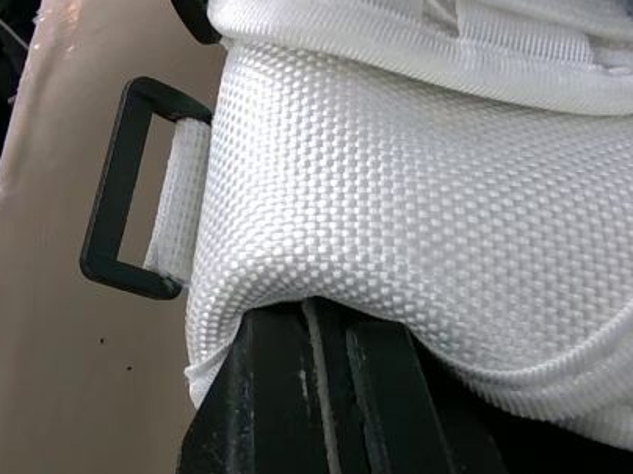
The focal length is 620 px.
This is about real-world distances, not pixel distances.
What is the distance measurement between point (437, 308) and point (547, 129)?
0.04 meters

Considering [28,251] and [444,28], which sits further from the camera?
[28,251]

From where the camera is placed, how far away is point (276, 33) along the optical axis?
3.36 inches

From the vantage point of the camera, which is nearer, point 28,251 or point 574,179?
point 574,179

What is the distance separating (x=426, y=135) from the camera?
0.08m

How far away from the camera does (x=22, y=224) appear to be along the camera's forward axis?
0.20m

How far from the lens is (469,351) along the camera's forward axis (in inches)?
2.74

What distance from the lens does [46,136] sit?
0.709 ft

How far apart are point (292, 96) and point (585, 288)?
0.04 metres

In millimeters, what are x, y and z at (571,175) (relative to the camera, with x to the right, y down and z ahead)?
(32, -8, 82)

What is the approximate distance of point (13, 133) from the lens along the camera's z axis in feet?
0.74

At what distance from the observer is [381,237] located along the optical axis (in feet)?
0.23

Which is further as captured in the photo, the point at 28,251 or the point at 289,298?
the point at 28,251

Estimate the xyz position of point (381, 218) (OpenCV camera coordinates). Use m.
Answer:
(0.007, -0.002, 0.072)

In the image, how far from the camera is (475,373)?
0.07 meters

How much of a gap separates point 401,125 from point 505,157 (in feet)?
0.05

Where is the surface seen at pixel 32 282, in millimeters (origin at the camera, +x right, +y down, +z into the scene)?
(-87, 14, 181)

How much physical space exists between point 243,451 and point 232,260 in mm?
24

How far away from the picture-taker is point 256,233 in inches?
2.86

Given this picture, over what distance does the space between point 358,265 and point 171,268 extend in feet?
0.15

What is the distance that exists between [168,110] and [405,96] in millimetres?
50
